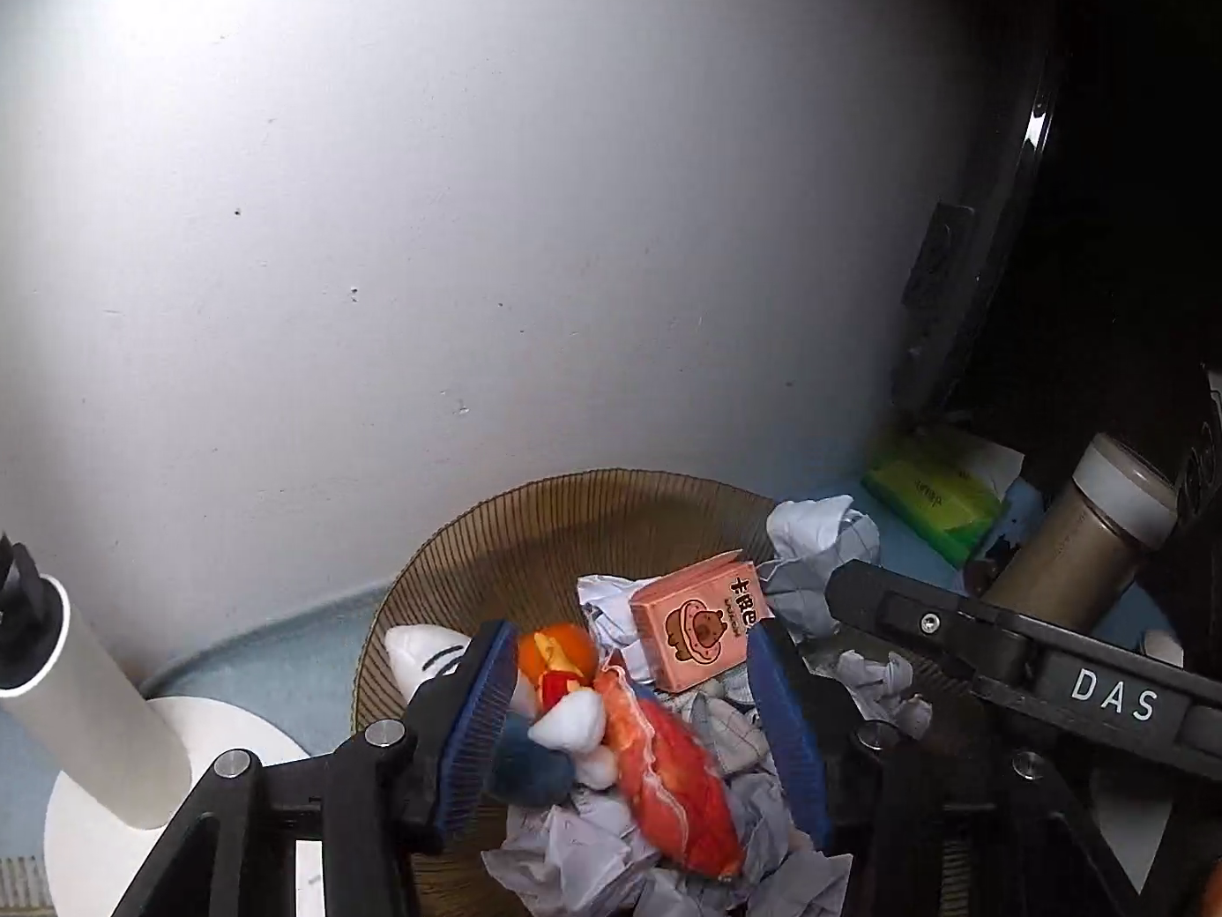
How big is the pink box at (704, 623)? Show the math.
Actual span ≈ 4.7 cm
Edge pixels: (684, 568), (722, 671)
Apparent span = √((722 − 684)² + (671 − 568)²) = 110 px
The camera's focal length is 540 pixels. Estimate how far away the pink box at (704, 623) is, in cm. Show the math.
Depth = focal length × actual span ÷ apparent span = 540 × 4.7 ÷ 110 = 23.1 cm
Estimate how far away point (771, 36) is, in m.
0.175
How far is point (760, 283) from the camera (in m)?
0.274
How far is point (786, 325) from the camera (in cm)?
30.9
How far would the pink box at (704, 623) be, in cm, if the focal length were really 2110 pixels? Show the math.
Depth = focal length × actual span ÷ apparent span = 2110 × 4.7 ÷ 110 = 90.2 cm
